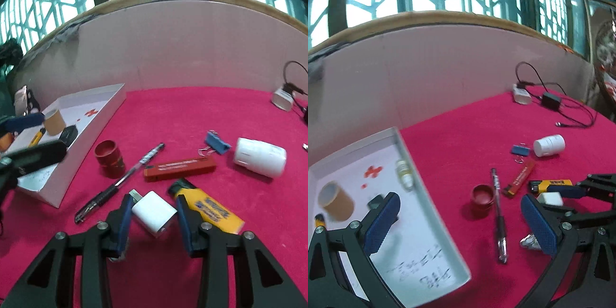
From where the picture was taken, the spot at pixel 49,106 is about 35 cm away.
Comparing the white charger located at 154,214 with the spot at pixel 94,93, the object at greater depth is the spot at pixel 94,93.
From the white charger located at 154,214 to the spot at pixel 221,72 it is 37 cm.
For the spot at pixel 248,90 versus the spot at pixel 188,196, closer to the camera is the spot at pixel 188,196.
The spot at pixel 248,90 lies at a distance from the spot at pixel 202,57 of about 15 cm.
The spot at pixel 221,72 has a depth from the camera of 31 cm.
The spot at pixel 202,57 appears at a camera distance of 29 cm.
